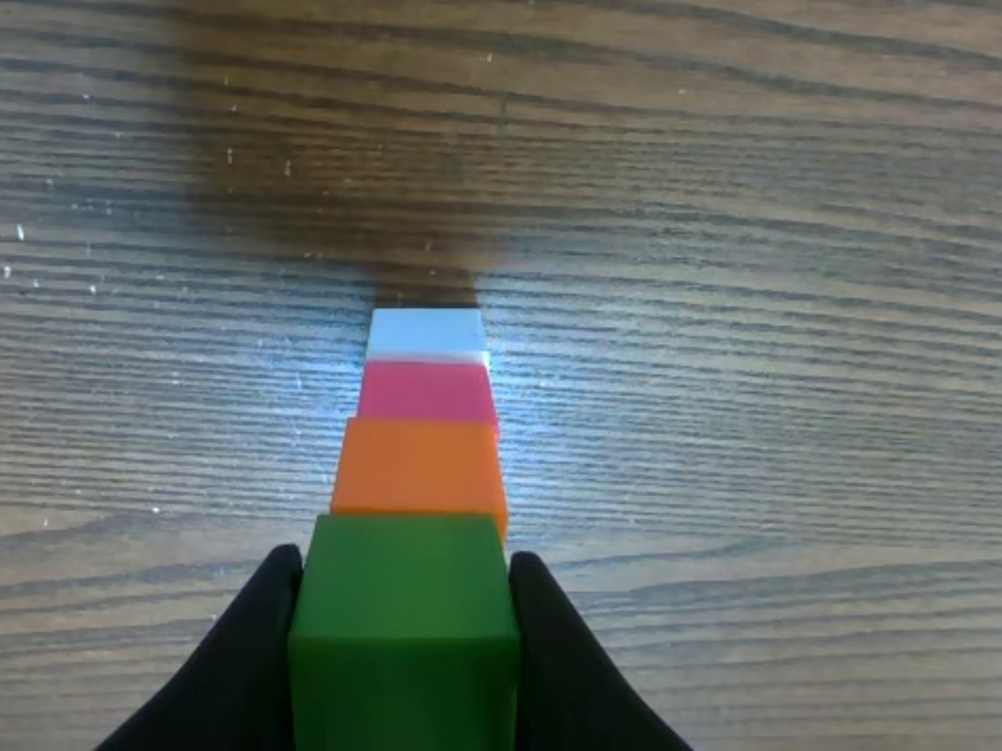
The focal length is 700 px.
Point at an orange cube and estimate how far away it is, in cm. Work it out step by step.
Position in the image: (418, 464)
Opposite edges: (342, 455), (503, 484)
Size in the image = √((503 - 342)² + (484 - 455)²) = 164 px
Physical size ≈ 2.6 cm
Distance = focal length × physical size / size in the image = 700 × 2.6 / 164 = 11.1 cm
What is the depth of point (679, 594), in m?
0.206
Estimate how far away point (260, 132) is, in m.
0.152
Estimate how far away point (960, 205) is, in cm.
15.7
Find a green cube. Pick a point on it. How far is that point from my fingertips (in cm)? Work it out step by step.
Where the fingertips would meet: pixel (405, 589), depth ≈ 9.9 cm
Green cube: pixel (403, 637), depth ≈ 7.8 cm
Forward = object depth - fingertip depth = 7.8 - 9.9 = -2.1 cm
Right of the fingertips ≈ 0.0 cm
Down from the fingertips ≈ -0.1 cm
Distance = √(forward² + right² + down²) = √((-2.1)² + 0.0² + (-0.1)²) = 2.1 cm
